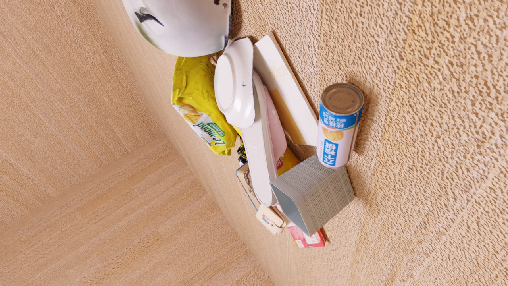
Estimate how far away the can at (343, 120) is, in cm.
50.3
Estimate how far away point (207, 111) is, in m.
0.811
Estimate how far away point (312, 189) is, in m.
0.589
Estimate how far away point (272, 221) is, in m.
0.933
